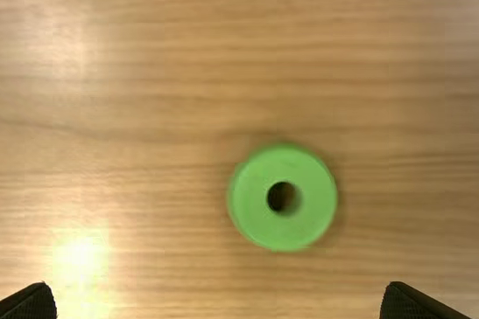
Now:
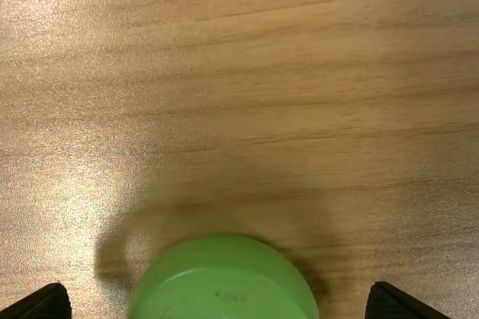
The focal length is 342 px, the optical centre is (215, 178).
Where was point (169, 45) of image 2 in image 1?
[264, 46]
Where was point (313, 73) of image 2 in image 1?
[336, 66]
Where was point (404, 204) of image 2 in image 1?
[383, 139]
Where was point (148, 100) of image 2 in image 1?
[249, 73]
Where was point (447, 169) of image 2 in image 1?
[405, 121]
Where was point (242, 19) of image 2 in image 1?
[302, 37]
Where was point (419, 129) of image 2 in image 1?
[390, 98]
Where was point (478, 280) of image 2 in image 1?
[424, 185]
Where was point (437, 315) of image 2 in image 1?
on the gripper
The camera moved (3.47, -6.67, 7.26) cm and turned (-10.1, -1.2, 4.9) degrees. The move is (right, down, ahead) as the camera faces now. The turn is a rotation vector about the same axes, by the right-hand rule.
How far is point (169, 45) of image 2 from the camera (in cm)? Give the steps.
Match in image 1: (264, 46)
Lens distortion: small
Corrected for the turn = (264, 46) rotated by (10.1, 1.2, -4.9) degrees = (261, -34)
Parallax in x = 261 − 169 = 92 px
Pixels from centre = 261 − 215 = 46 px
Depth = (focal length × move right − pixels from centre × move ahead) / parallax = (342 × 3.47 − 46 × 7.26) / 92 = (1186.74 − 333.96) / 92 = 852.78 / 92 = 9.3 cm
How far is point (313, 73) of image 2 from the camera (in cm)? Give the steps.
Match in image 1: (336, 66)
Lens distortion: small
Corrected for the turn = (336, 66) rotated by (10.1, 1.2, -4.9) degrees = (341, -18)
Parallax in y = -18 − 73 = -91 px
Pixels from centre = -18 − 178 = -196 px
Depth = (focal length × move down − pixels from centre × move ahead) / parallax = (342 × (-6.67) − (-196) × 7.26) / (-91) = (-2281.14 − (-1422.96)) / (-91) = -858.18 / (-91) = 9.4 cm
